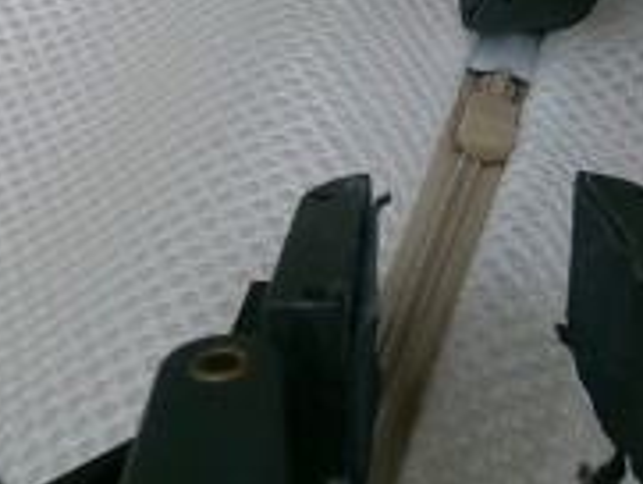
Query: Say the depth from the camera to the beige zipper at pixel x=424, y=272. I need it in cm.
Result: About 12.2 cm from the camera.
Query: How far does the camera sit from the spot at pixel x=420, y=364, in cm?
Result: Roughly 11.3 cm from the viewpoint.
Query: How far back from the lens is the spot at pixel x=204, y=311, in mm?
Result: About 119 mm.
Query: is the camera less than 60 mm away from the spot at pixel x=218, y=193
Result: No
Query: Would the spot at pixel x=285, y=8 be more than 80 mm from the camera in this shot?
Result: Yes
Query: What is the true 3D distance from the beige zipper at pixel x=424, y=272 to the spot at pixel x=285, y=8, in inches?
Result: About 2.9 in apart.
